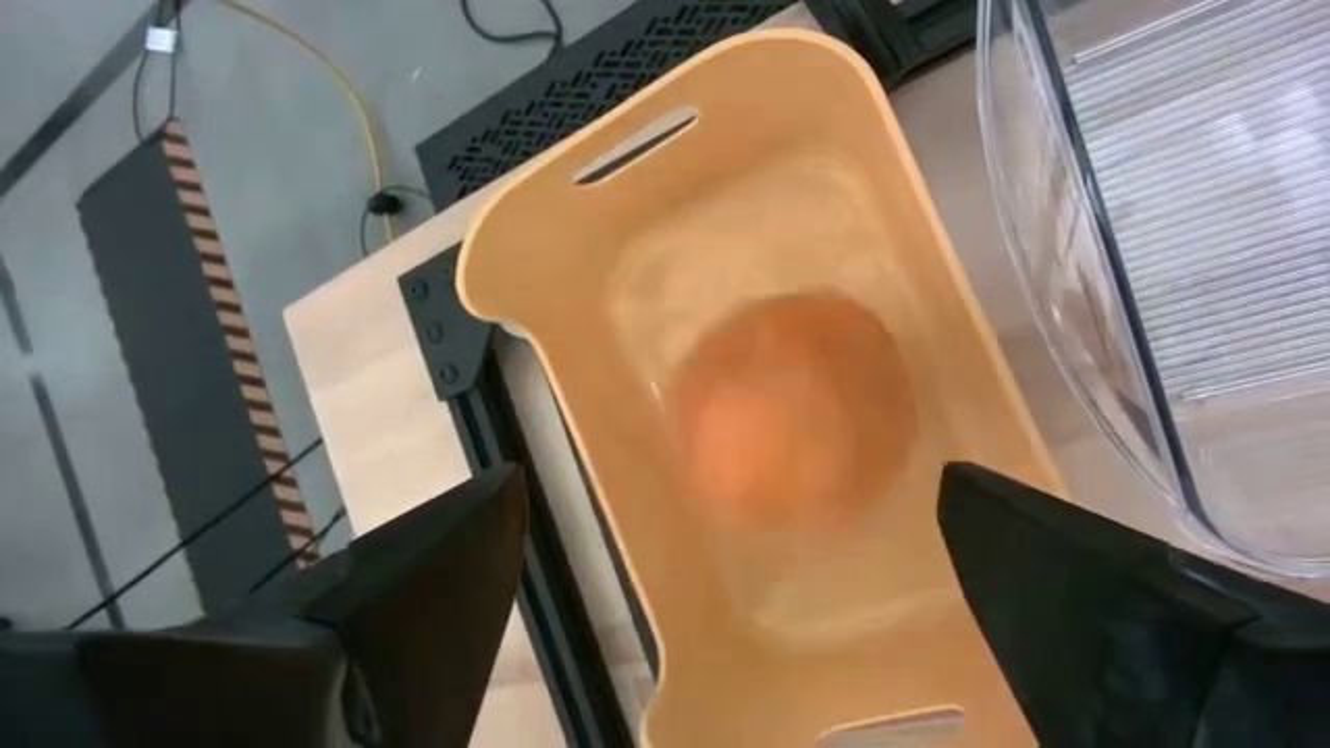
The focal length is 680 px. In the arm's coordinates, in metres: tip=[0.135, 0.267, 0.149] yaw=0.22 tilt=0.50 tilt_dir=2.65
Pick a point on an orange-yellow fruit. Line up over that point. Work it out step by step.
Orange-yellow fruit: at (792, 412)
Going straight down, the gripper lands at: (858, 418)
Offset right in the picture ≈ -0.025 m
Offset up in the picture ≈ 0.002 m
Picture right, in the arm's axes = (cos(yaw), sin(yaw)) = (cos(0.22), sin(0.22)) = (0.976, 0.218)
Picture up, in the arm's axes = (-sin(yaw), cos(yaw)) = (-0.218, 0.976)
Move = offset right * picture right + offset up * picture up = -0.025 * (0.976, 0.218) + 0.002 * (-0.218, 0.976) = (-0.025, -0.003) m
Target = tip + move = (0.135, 0.267) + (-0.025, -0.003) = (0.110, 0.264) m
Length of the move = sqrt((-0.025)^2 + (-0.003)^2) = 0.025 m
Lined up before the move (within 0.02 m)? 0.025 >= 0.02, so no
